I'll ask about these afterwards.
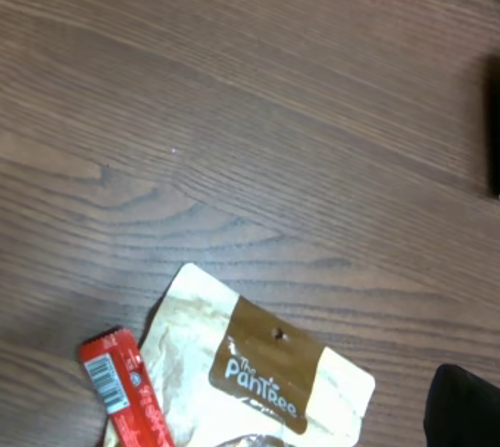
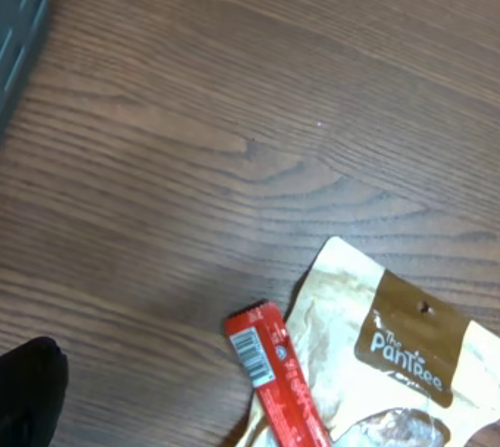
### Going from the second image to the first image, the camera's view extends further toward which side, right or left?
Right.

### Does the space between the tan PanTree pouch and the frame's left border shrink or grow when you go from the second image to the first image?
Shrink.

